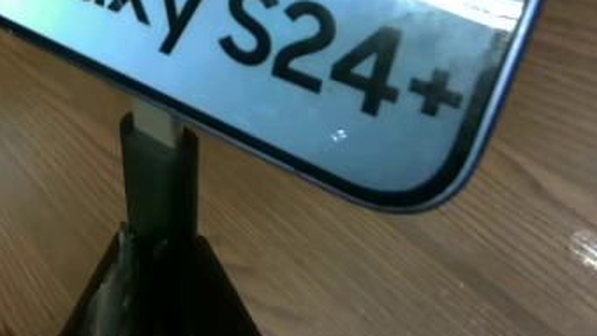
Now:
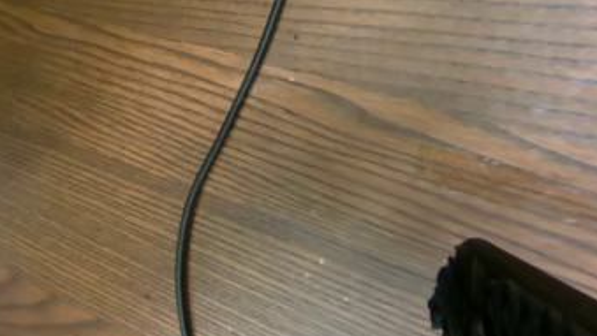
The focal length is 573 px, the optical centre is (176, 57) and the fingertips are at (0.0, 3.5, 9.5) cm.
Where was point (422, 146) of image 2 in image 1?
[581, 227]
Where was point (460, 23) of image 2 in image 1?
out of view
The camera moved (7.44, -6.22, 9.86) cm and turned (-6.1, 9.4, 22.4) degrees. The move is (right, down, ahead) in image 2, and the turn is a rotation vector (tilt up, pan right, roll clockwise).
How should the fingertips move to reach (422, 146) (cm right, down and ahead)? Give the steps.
Match in image 1: (581, 227)
Lens distortion: small
Without the rotation = (581, 227) rotated by (6.1, -9.4, -22.4) degrees = (470, 20)
Parallax in y = 20 - 146 = -126 px
Pixels from centre = 20 - 57 = -37 px
Depth = (focal length * move down - pixels from centre * move ahead) / parallax = (573 * (-6.22) - (-37) * 9.86) / (-126) = (-3564.06 - (-364.82)) / (-126) = -3199.24 / (-126) = 25.4 cm
Right of the camera = (x - centre x) * depth / focal length = (422 - 176) * 25.4 / 573 = 10.9 cm
Down from the camera = (y - centre y) * depth / focal length = (146 - 57) * 25.4 / 573 = 3.9 cm
From the fingertips = (right, down, depth) - fingertips = (10.9, 3.9, 25.4) - (0.0, 3.5, 9.5) = (10.9, 0.4, 15.9) cm
Between the fingers? no
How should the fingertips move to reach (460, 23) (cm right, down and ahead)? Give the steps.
Match in image 1: out of view, so can't triangulate
Estimated depth ~ 24.9 cm
Right of the camera ~ 12.5 cm
Down from the camera ~ -1.5 cm
From the fingertips = (right, down, depth) - fingertips = (12.5, -1.5, 24.9) - (0.0, 3.5, 9.5) = (12.5, -5.0, 15.4) cm
Between the fingers? no
